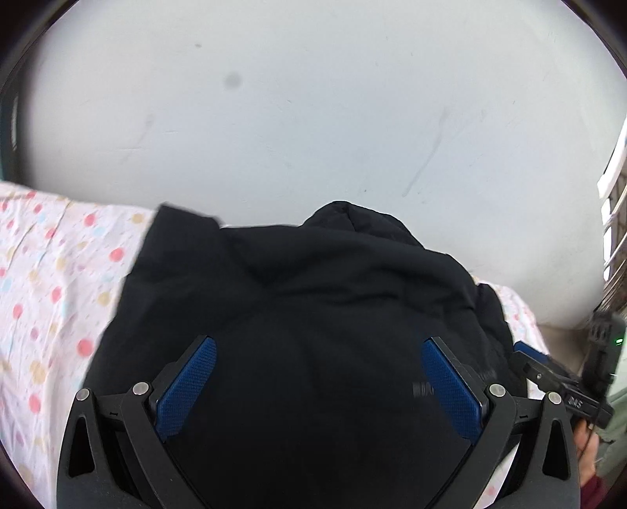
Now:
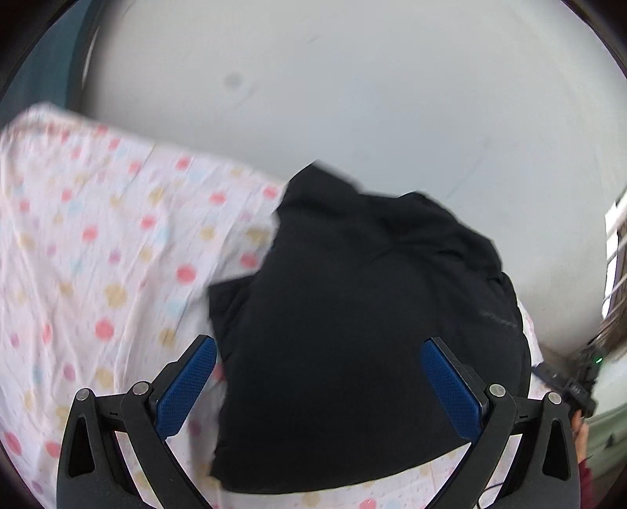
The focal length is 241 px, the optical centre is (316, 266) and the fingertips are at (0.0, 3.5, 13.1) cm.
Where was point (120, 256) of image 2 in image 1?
[38, 332]
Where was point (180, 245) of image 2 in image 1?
[81, 315]
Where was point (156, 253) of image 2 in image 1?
[58, 328]
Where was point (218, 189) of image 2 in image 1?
[119, 243]
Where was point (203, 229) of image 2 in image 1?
[101, 293]
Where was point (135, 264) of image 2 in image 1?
[47, 340]
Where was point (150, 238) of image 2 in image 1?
[57, 311]
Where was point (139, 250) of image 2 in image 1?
[50, 325]
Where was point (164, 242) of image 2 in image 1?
[64, 316]
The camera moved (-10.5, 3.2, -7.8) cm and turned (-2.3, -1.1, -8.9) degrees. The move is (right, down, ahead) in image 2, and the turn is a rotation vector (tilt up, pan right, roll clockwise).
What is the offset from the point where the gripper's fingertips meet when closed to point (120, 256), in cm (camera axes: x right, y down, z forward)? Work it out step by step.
In image 1: (38, 332)
Lens distortion: too large to triangulate
Estimated depth ≈ 20.6 cm
Right of the camera ≈ -22.3 cm
Down from the camera ≈ -1.1 cm
From the fingertips = (right, down, depth) − fingertips = (-22.3, -1.1, 20.6) − (0.0, 3.5, 13.1) = (-22.3, -4.6, 7.5) cm
Between the fingers? no
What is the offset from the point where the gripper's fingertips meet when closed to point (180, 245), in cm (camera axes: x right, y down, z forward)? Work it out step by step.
In image 1: (81, 315)
Lens distortion: too large to triangulate
Estimated depth ≈ 24.1 cm
Right of the camera ≈ -15.4 cm
Down from the camera ≈ -2.4 cm
From the fingertips = (right, down, depth) − fingertips = (-15.4, -2.4, 24.1) − (0.0, 3.5, 13.1) = (-15.4, -5.9, 11.0) cm
Between the fingers? no
